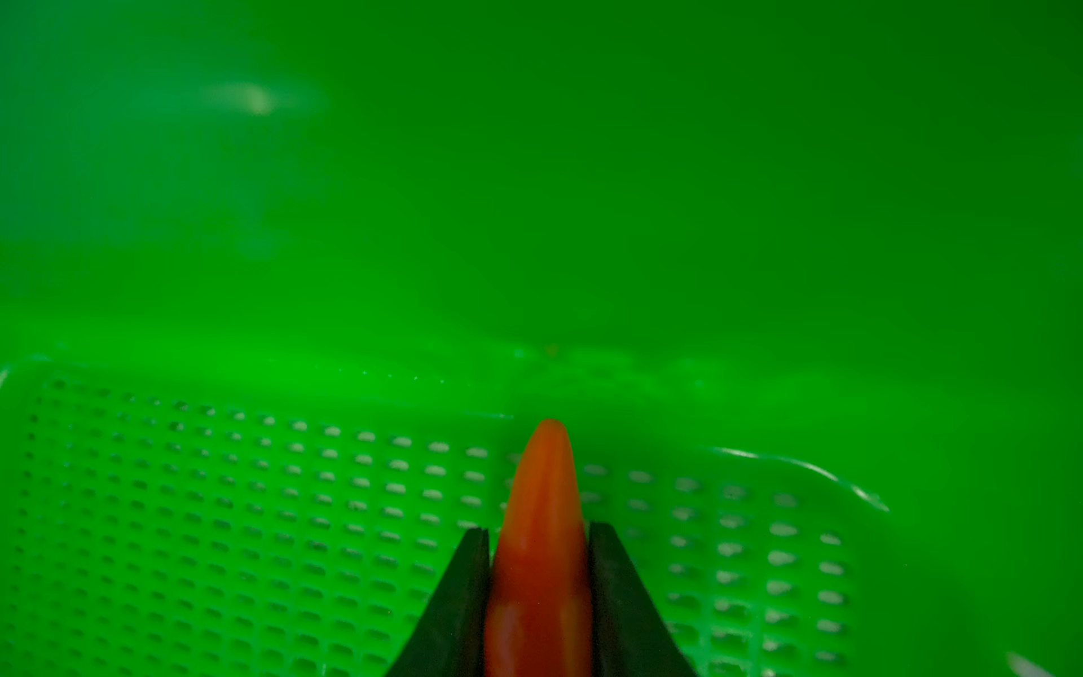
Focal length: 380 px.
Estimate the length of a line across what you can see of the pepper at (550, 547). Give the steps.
Physical span ≈ 1.8 cm
Endpoints: (497, 547), (586, 548)
Span in the image = sqrt((586 - 497)^2 + (548 - 547)^2) = 89 px
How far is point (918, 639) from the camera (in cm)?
8.4
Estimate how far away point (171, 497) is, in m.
0.13
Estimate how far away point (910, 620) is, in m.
0.09
